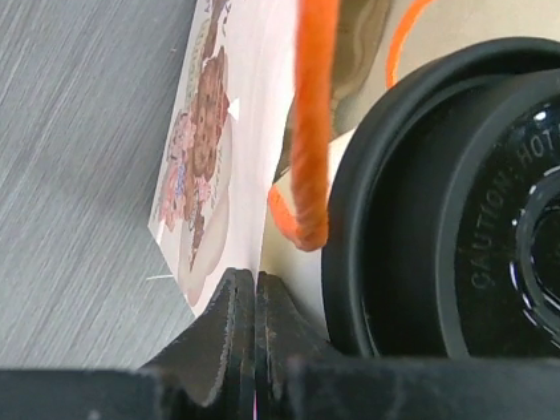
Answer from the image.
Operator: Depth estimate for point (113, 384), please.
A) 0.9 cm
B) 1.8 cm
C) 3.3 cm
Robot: C) 3.3 cm
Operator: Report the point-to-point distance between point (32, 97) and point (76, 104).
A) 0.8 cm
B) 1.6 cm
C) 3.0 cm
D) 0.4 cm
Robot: C) 3.0 cm
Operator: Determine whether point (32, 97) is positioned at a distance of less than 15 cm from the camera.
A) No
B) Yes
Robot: A) No
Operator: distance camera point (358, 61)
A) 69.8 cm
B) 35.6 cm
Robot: B) 35.6 cm
